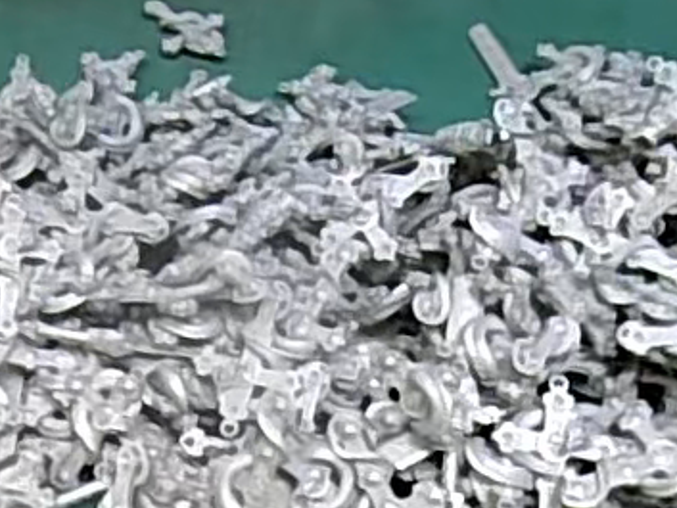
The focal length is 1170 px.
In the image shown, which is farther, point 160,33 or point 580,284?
point 160,33

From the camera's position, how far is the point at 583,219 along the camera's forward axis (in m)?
0.40

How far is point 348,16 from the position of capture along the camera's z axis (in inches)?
22.47

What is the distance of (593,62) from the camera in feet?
1.76

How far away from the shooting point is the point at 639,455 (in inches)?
13.86

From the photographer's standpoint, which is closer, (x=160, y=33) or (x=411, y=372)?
(x=411, y=372)

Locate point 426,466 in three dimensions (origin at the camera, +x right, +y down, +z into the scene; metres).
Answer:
(0.026, 0.065, 0.360)

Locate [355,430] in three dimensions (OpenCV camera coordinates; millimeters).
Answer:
(5, 53, 352)

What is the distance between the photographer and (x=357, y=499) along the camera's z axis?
35.1 centimetres

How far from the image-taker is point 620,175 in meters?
0.42

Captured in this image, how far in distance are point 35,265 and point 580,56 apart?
272mm

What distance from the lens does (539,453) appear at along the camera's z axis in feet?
1.17

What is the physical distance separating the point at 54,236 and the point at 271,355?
0.09 m

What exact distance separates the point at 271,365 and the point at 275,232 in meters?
0.07

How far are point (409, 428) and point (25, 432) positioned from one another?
0.12m

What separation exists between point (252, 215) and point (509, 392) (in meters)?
0.11

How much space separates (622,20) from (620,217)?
9.06 inches

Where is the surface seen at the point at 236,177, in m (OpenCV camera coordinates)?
(-0.036, -0.027, 0.412)

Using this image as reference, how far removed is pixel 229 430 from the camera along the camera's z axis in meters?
0.36

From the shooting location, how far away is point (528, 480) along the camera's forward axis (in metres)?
0.35
